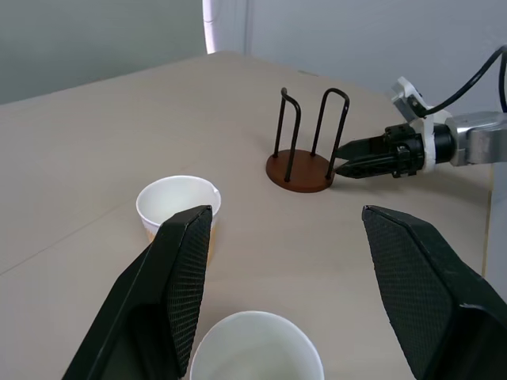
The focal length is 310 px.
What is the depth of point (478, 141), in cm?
34.5
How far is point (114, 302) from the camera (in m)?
0.062
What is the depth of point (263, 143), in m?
0.511
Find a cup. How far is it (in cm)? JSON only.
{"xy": [252, 344], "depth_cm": 19.9}
